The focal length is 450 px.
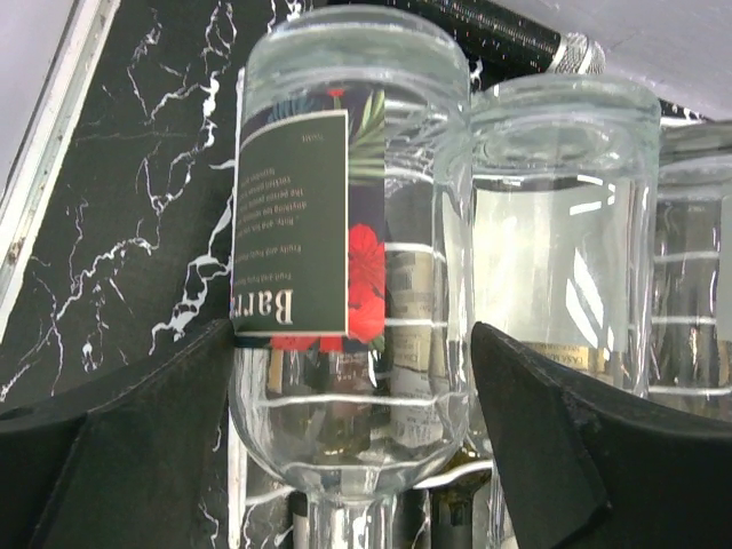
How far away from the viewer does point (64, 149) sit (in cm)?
31.4

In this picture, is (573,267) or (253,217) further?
(573,267)

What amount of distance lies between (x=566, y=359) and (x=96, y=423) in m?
0.23

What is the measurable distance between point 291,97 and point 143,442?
10.6 cm

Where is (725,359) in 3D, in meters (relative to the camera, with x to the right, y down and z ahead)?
(0.210, 0.046, 0.252)

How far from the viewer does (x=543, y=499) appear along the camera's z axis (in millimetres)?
93

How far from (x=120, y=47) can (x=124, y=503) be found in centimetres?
34.9

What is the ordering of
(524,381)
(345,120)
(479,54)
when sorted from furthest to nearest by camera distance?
(479,54) → (345,120) → (524,381)

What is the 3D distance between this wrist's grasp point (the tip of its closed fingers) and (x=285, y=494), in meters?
0.23

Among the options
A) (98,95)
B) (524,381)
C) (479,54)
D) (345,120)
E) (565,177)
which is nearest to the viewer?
(524,381)

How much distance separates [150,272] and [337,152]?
0.23 m

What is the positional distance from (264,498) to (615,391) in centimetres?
29.2

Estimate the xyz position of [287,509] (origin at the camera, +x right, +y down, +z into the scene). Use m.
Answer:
(-0.051, 0.168, 0.323)

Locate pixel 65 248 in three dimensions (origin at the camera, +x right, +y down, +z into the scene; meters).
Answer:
(-0.202, -0.020, 0.308)

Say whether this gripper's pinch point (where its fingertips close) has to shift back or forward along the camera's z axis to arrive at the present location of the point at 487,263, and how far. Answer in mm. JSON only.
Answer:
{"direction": "forward", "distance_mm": 94}

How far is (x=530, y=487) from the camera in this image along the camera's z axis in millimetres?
101

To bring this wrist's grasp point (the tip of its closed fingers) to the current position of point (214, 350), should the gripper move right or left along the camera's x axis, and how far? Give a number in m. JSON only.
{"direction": "left", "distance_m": 0.039}

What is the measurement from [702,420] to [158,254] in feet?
1.05

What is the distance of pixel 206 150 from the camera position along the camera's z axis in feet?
1.09

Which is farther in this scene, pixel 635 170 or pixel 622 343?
pixel 622 343

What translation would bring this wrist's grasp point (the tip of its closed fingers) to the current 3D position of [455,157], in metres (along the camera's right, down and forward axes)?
(0.037, -0.061, 0.010)

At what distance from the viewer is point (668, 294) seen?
25.7cm

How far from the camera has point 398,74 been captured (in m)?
0.14

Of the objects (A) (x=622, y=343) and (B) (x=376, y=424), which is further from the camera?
(A) (x=622, y=343)

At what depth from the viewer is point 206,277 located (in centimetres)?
32.5

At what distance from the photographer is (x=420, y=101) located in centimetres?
14.5

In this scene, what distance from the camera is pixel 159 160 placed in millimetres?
325
